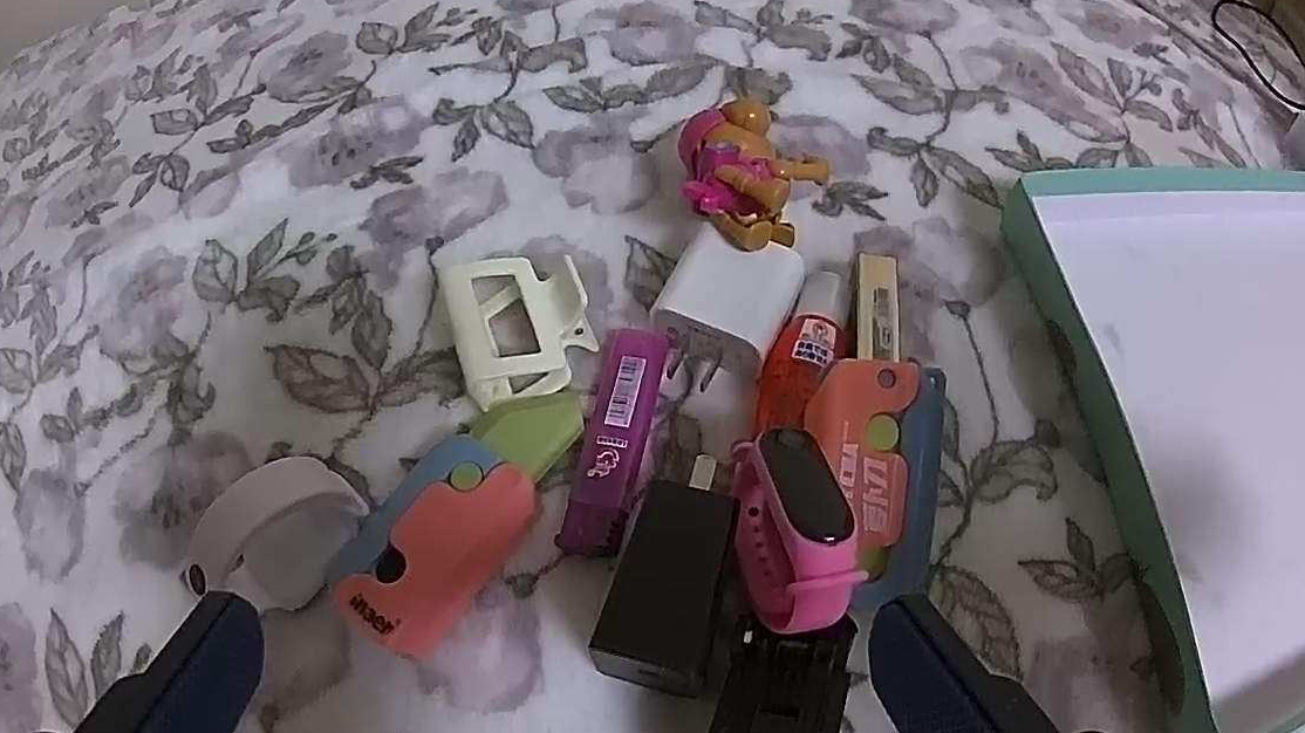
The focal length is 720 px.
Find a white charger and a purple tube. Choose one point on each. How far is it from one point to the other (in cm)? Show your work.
White charger: at (724, 305), depth ≈ 23.3 cm
Purple tube: at (607, 479), depth ≈ 22.7 cm
Offset across the image ≈ 6.9 cm
Depth offset = 23.3 − 22.7 = 0.6 cm
Straight-line distance = √(offset across the image² + depth offset²) = √(6.9² + 0.6²) = 6.9 cm
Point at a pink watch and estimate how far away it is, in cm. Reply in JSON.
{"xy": [796, 532], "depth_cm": 16.1}
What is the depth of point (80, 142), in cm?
42.3
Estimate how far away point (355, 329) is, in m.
0.285
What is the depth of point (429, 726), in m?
0.205
